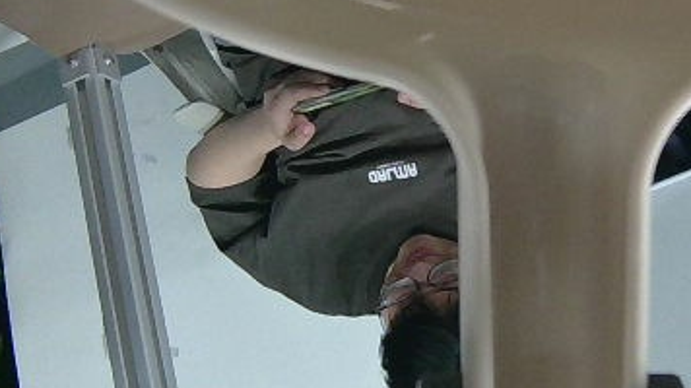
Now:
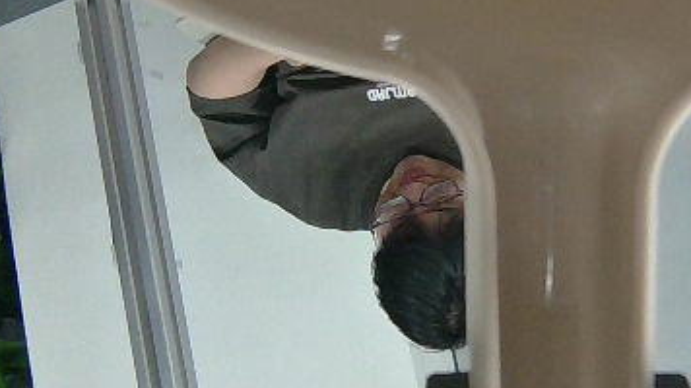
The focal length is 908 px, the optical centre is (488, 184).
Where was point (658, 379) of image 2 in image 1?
on the gripper
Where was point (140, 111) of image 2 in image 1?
[132, 195]
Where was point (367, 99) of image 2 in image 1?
[368, 181]
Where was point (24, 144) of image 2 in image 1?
[25, 246]
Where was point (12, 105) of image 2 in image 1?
[13, 208]
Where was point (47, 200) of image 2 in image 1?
[48, 302]
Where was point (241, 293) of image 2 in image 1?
out of view
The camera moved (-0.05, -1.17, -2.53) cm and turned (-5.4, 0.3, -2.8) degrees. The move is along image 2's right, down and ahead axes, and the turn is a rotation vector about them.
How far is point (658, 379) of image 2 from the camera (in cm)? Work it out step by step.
Same point in image 1: it moves with the camera, so can't triangulate
Depth by eye ≈ 14.3 cm
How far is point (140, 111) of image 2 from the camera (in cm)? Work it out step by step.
Same point in image 1: (132, 195)
Lens distortion: small
With the camera's turn undone = (132, 195) rotated by (5.4, -0.3, 2.8) degrees = (127, 92)
Parallax in y = 92 - 111 = -19 px
Pixels from centre = 92 - 184 = -92 px
Depth = (focal length · move down - pixels from centre · move ahead) / parallax = (908 · (-1.17) - (-92) · (-2.53)) / (-19) = (-1062.36 - 232.76) / (-19) = -1295.12 / (-19) = 68.2 cm
